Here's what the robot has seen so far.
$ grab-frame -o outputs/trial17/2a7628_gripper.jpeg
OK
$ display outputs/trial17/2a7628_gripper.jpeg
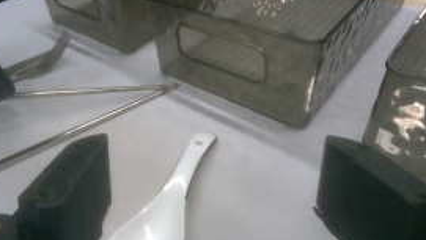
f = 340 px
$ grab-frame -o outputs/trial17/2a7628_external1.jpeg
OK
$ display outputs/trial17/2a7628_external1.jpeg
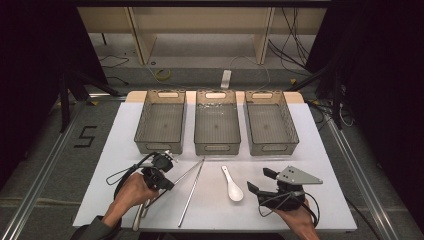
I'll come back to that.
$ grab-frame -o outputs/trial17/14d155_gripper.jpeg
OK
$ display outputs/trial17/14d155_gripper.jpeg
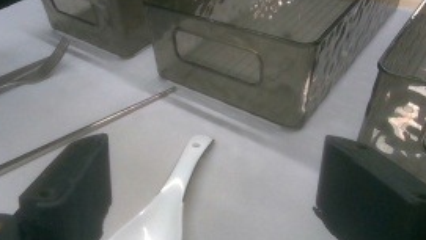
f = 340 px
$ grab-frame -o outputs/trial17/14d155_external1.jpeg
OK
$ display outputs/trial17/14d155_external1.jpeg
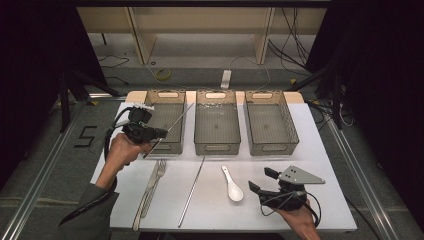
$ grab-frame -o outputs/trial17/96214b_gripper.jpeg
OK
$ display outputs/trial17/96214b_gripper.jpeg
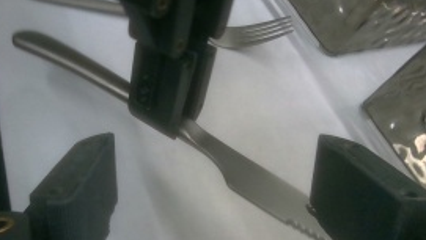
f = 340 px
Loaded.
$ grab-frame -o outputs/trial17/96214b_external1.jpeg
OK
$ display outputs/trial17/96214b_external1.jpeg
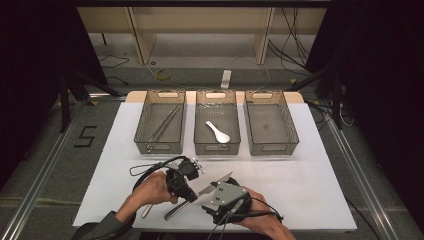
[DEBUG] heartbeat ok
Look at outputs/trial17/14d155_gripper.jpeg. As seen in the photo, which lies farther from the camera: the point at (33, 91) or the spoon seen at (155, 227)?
point at (33, 91)
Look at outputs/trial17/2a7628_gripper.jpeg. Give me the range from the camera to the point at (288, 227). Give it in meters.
0.210
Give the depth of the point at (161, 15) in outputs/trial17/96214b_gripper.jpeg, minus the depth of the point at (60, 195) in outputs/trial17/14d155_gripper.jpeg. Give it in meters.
0.038
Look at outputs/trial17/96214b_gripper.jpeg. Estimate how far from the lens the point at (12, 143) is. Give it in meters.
0.170
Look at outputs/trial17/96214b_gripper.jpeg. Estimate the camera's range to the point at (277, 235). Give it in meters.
0.189
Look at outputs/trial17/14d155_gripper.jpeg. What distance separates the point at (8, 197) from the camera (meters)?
0.235
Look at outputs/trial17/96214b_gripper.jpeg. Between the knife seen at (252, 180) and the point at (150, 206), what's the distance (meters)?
0.061
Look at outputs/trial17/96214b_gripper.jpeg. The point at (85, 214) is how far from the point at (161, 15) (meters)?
0.063
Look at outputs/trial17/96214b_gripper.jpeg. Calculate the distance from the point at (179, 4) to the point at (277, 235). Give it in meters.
0.138
